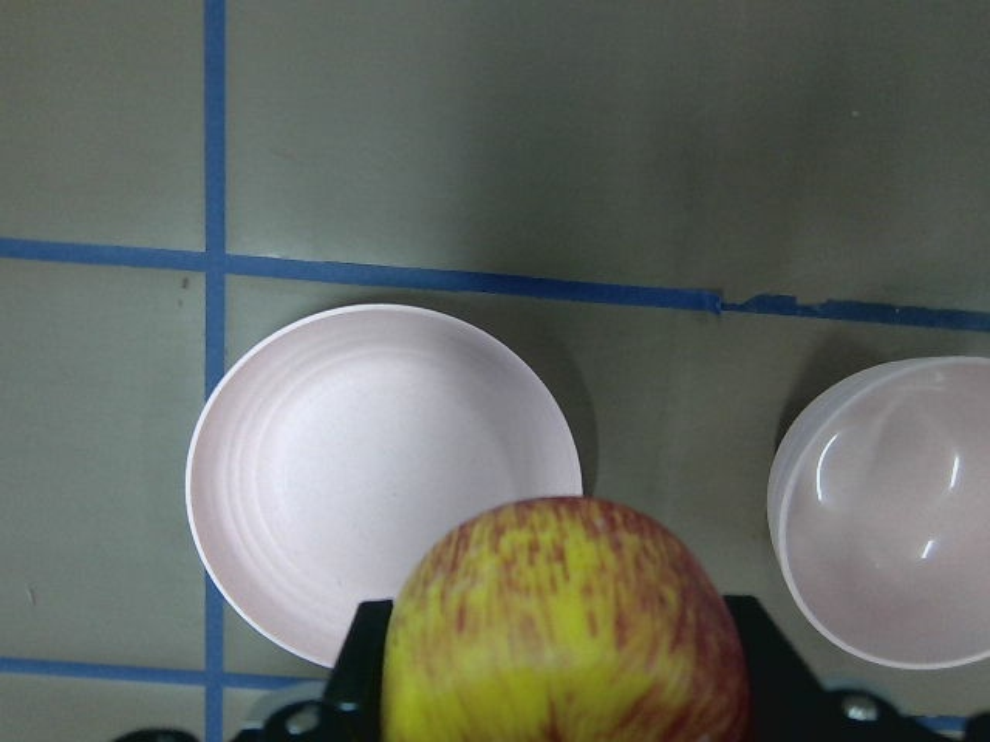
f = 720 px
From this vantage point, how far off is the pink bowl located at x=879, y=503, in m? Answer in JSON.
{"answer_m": 0.393}

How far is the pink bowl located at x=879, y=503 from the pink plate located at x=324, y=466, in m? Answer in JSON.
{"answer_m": 0.304}

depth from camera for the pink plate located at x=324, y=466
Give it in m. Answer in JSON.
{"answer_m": 0.382}

